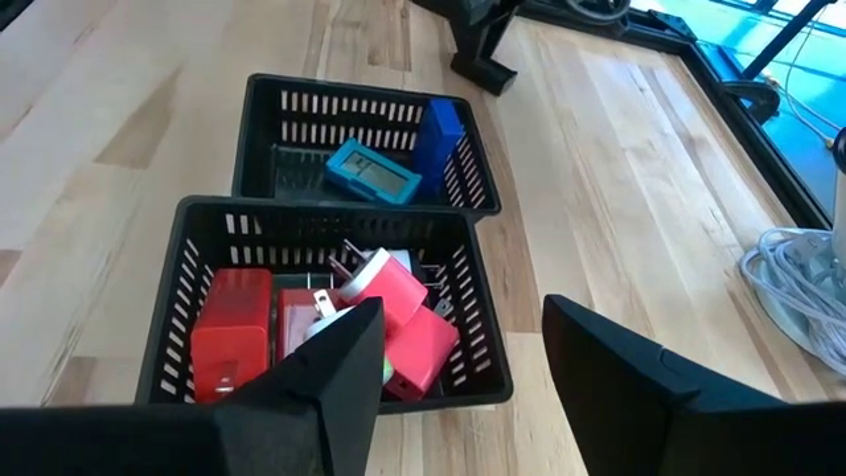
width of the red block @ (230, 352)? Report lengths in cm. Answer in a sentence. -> The width across the red block @ (230, 352) works out to 2.8 cm.
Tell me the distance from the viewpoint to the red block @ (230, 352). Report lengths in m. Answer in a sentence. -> In this image, the depth of the red block @ (230, 352) is roughly 0.169 m.
